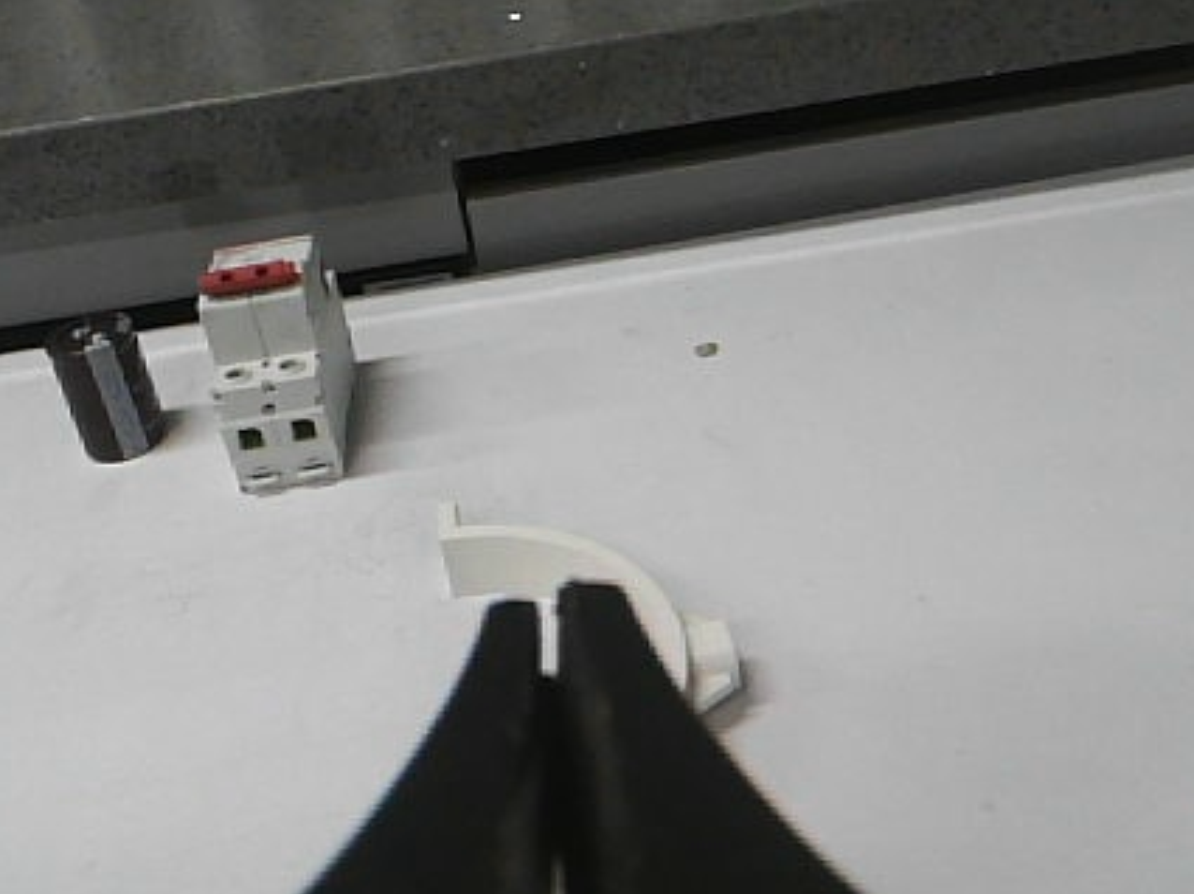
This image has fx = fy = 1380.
> Which side of the image centre has room free of the breaker, left or right?
right
> To find the breaker in a copy of this photo rotated 180 degrees, should you look on the left or right?
right
